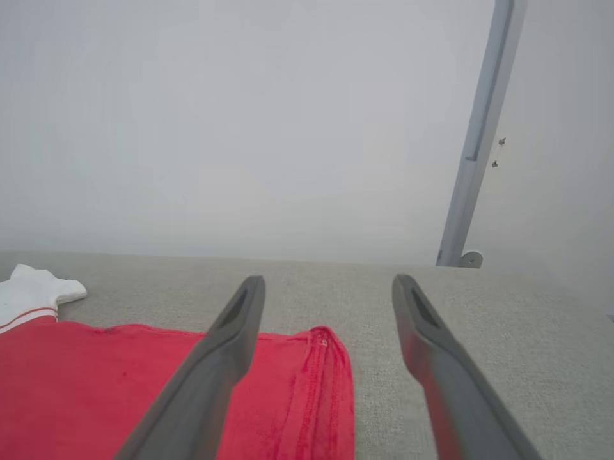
**Question:** Point <67, 165> vs point <240, 340>, which is nearer the lens? Answer in a sentence.
**Answer:** Point <240, 340> is closer to the camera.

**Question:** Depth to the slim light-grey post at <478, 128>, please. Report lengths in centimetres. Answer in a sentence.
**Answer:** It's about 50.3 cm away.

**Question:** What distance separates point <27, 99> from the camera? Report lengths in centimetres. Tell me briefly.
**Answer:** About 51.1 cm.

